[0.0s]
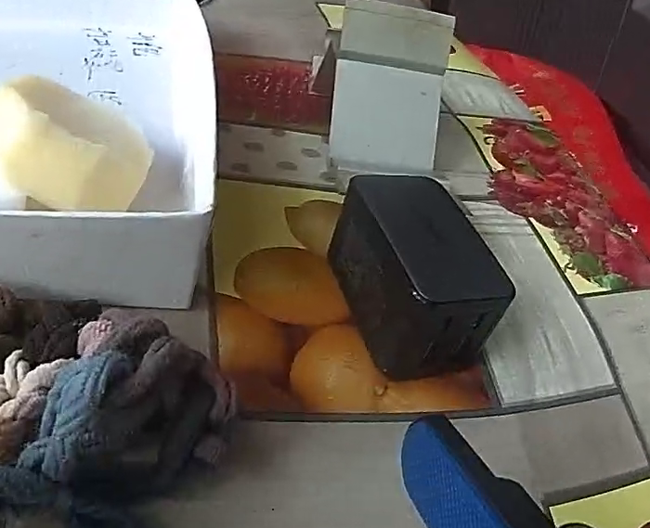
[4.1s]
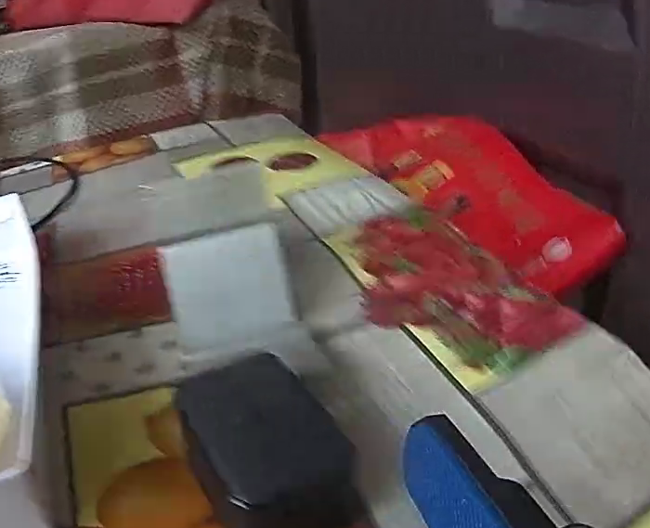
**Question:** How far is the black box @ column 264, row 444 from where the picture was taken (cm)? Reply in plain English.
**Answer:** Looks like 16.6 centimetres.

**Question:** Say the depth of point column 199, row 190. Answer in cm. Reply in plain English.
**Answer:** Its depth is about 24.8 centimetres.

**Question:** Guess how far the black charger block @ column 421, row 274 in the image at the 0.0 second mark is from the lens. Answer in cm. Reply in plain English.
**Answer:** That's 16.8 centimetres.

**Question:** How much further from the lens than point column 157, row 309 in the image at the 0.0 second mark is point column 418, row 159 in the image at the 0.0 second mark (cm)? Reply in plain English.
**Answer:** My estimate is 9.5 centimetres.

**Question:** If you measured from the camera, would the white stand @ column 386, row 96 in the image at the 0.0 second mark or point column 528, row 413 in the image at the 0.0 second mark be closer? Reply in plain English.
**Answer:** Point column 528, row 413 in the image at the 0.0 second mark, it seems.

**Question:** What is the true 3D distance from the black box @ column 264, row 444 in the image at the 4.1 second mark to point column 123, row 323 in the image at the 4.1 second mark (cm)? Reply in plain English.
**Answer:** Close to 14.4 centimetres.

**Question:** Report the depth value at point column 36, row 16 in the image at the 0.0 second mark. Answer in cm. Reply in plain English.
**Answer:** The camera is 30.3 centimetres from point column 36, row 16 in the image at the 0.0 second mark.

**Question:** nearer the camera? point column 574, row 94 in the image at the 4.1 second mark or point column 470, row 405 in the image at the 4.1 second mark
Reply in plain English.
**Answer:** It looks like point column 470, row 405 in the image at the 4.1 second mark is nearer.

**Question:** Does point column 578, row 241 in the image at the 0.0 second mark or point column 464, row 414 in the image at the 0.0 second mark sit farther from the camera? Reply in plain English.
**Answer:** It would be point column 578, row 241 in the image at the 0.0 second mark.

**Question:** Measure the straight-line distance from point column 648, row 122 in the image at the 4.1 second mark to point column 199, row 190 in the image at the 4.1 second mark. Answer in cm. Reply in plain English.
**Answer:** It's about 40.1 centimetres.

